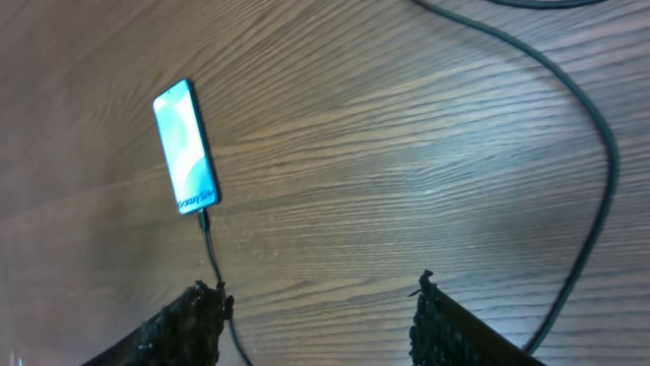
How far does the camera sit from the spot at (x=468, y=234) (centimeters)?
26.1 cm

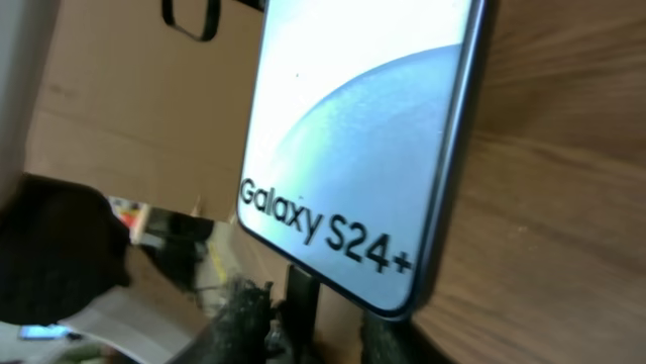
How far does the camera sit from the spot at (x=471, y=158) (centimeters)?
37.1 cm

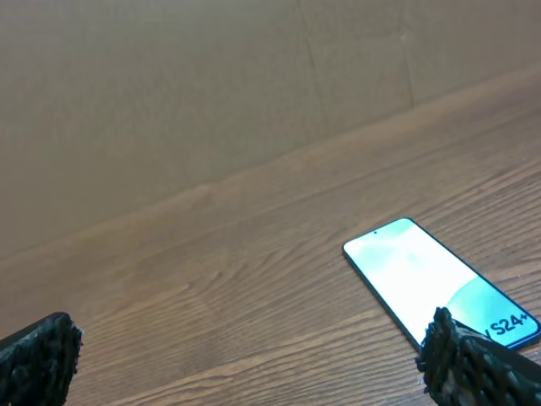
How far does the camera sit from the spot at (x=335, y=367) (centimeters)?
26.8 cm

